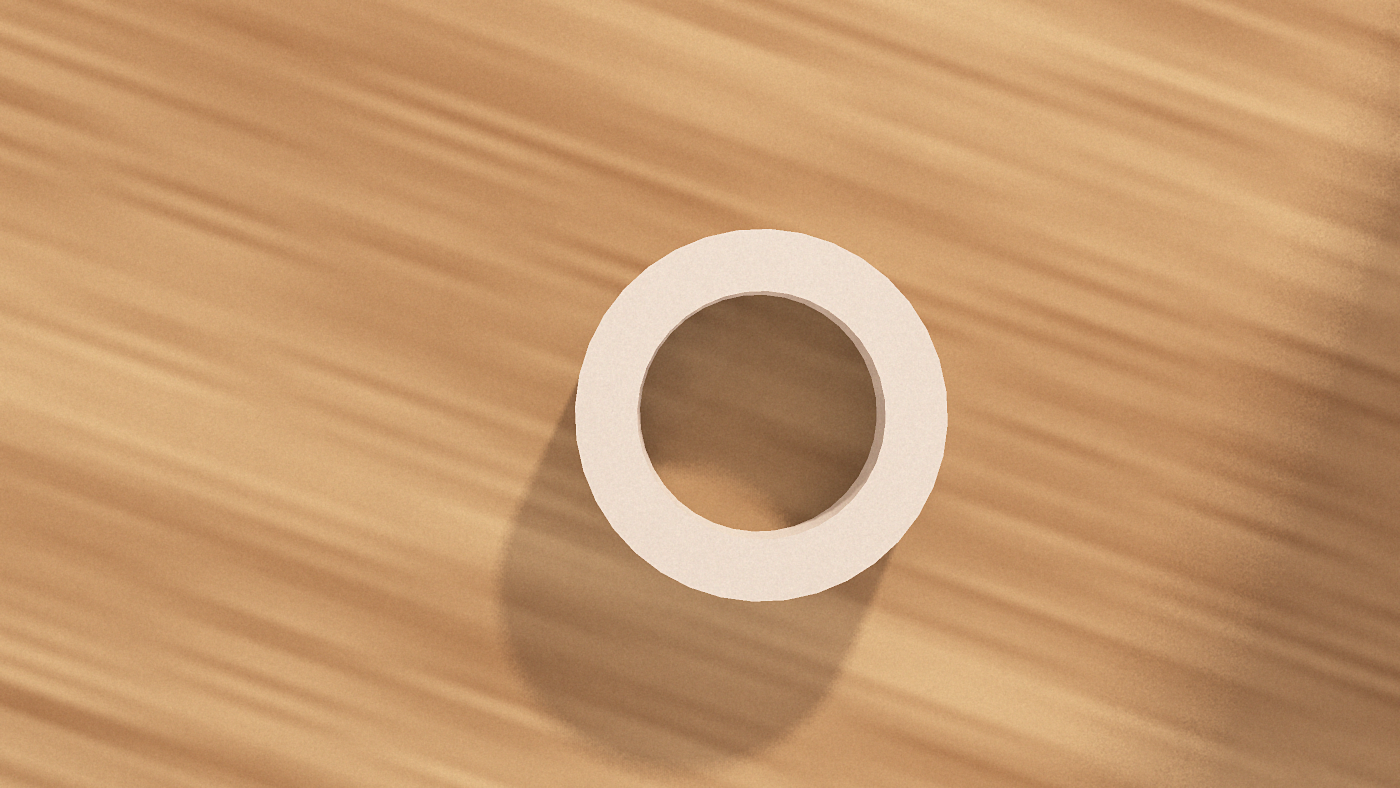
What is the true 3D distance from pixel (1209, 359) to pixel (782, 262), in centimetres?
approximately 6.2 cm
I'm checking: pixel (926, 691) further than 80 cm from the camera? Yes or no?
no
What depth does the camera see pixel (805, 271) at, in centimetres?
approximately 37.7 cm
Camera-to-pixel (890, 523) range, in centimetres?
approximately 37.7 cm
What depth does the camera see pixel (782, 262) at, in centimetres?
approximately 37.7 cm
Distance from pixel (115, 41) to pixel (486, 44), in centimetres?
approximately 5.0 cm
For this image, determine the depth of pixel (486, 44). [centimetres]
approximately 39.5 cm
